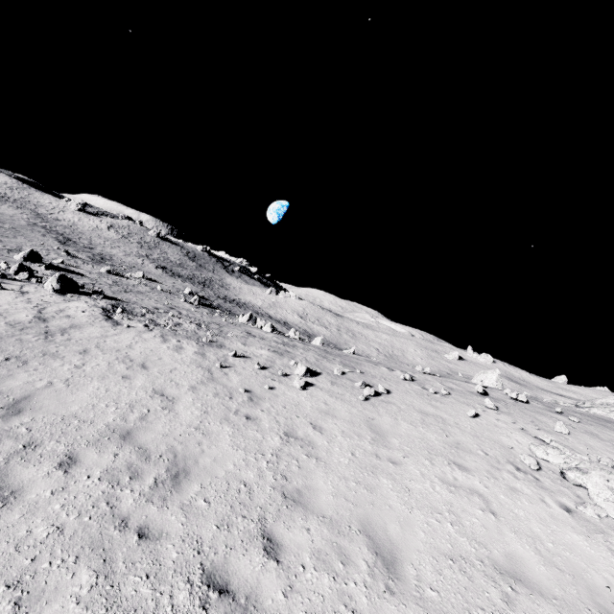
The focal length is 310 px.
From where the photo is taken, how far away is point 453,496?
7355 millimetres

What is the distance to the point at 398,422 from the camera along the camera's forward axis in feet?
35.0

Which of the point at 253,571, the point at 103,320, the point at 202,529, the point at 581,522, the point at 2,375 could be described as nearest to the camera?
the point at 253,571

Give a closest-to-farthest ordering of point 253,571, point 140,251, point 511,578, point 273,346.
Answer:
point 253,571 < point 511,578 < point 273,346 < point 140,251

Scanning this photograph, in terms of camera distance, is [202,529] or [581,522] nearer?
[202,529]

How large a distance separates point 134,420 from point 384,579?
20.7ft

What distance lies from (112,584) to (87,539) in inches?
33.8

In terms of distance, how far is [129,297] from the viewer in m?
25.3

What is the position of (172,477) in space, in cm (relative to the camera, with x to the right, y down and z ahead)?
(-269, 339, 612)

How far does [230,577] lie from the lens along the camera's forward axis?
179 inches

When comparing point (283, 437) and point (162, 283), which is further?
point (162, 283)

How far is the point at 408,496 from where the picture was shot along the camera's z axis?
7098 millimetres

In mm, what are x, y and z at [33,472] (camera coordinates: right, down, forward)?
(-4858, 2935, 5445)

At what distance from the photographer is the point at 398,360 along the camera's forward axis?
65.4 metres

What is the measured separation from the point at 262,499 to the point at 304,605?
1972 millimetres

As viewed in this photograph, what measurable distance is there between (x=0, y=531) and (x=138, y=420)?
3.26m

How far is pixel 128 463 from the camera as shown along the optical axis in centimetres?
618

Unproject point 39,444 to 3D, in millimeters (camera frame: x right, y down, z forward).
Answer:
(-5307, 2734, 6098)

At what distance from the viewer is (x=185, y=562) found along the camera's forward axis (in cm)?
459

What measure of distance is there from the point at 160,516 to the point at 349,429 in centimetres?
576

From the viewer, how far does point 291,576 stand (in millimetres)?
4770

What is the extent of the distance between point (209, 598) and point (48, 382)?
23.7ft

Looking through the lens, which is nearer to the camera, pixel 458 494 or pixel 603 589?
pixel 603 589
